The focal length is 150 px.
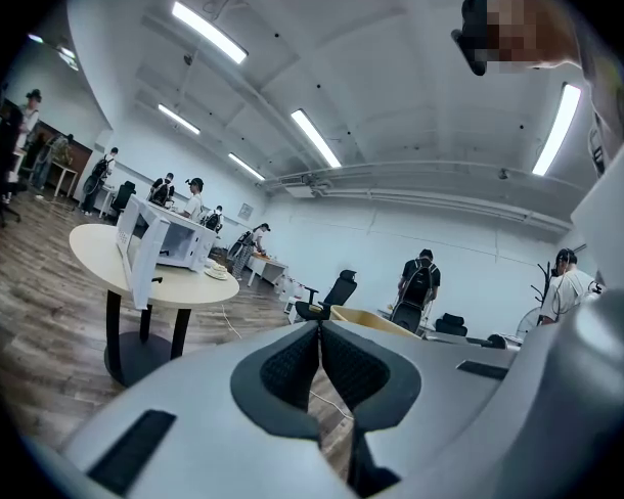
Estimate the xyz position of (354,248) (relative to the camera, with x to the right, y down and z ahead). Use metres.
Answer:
(0.934, -0.010, 3.317)

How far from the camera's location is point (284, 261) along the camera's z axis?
4.45 meters

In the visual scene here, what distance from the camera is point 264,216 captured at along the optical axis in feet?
19.41

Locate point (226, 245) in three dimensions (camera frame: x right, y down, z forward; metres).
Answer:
(-3.042, -0.122, 5.104)

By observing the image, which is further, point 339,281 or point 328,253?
point 328,253

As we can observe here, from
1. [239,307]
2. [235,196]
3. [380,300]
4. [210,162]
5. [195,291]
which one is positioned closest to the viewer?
[195,291]

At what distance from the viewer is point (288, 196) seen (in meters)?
5.36

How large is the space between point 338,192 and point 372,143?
51.77 inches

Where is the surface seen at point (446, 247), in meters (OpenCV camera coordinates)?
(2.403, -0.020, 2.235)

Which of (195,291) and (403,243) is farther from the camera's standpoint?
(403,243)

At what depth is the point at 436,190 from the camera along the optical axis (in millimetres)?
2453

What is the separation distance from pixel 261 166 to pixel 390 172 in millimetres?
3698

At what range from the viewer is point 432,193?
83.82 inches

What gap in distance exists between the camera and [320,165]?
351.9 centimetres

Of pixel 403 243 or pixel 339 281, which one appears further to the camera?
pixel 403 243

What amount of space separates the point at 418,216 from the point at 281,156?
3709 millimetres

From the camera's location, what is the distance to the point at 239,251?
11.114 feet

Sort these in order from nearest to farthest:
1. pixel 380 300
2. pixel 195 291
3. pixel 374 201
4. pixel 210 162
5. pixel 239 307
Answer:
1. pixel 195 291
2. pixel 239 307
3. pixel 380 300
4. pixel 374 201
5. pixel 210 162

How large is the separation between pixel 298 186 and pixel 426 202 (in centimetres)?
312.7

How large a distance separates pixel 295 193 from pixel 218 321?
4.00m

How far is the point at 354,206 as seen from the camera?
3.66 m

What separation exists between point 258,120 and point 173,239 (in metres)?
3.44

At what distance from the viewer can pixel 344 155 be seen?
3.20 meters
